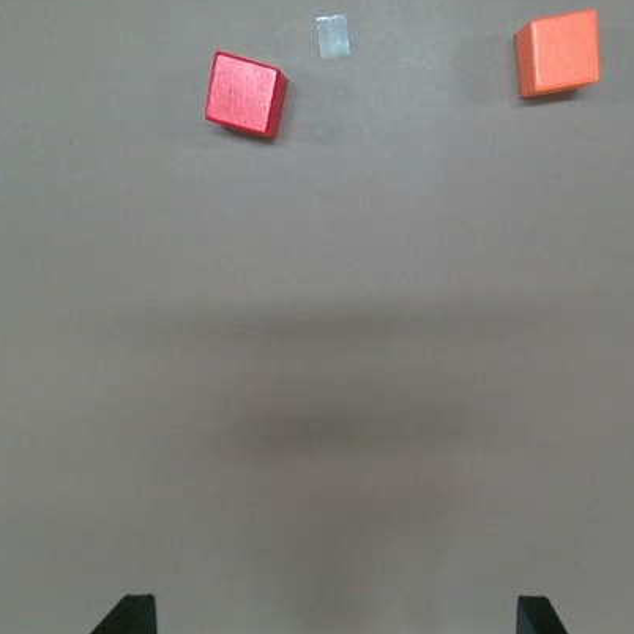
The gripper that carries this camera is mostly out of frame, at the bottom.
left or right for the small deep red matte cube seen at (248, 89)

I'd say left.

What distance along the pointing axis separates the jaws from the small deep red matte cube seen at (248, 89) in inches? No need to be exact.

Still 13 inches.

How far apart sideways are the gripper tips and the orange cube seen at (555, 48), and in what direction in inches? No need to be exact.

Approximately 6 inches right.

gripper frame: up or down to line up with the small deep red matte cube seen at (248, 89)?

It's up in the gripper's frame.

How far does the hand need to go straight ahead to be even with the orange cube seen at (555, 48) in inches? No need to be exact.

12 inches or so.

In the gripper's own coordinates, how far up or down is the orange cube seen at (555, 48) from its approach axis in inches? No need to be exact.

Jog 11 inches up.

